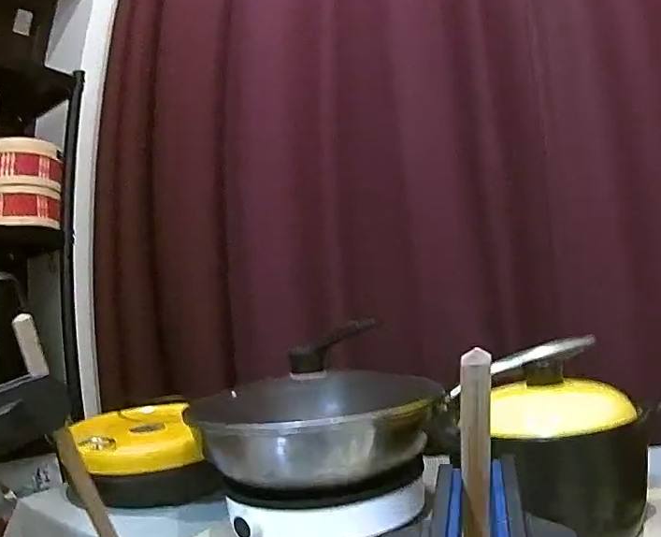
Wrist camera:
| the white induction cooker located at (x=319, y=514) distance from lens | 57.7 cm |
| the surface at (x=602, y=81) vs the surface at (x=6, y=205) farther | the surface at (x=6, y=205) |
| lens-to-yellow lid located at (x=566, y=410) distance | 49.8 cm |
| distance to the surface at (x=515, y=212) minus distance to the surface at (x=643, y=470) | 43.3 cm |
